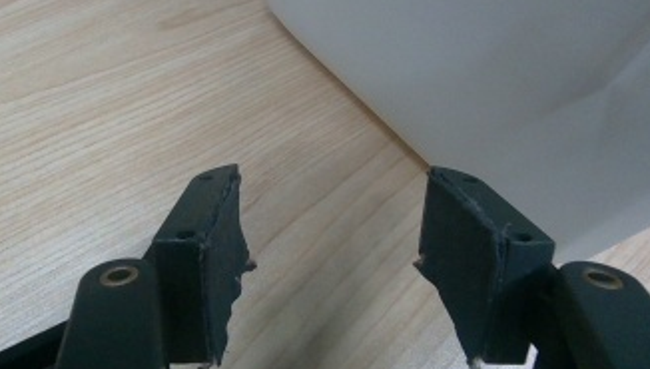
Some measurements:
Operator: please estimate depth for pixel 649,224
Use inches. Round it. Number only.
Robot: 4
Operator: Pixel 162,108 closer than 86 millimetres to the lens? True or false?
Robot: false
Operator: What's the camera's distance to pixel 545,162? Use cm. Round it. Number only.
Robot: 11
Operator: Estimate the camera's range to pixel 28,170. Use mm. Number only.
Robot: 138
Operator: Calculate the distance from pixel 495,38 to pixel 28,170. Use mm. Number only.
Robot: 146
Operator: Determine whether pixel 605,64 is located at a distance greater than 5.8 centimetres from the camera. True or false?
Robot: true
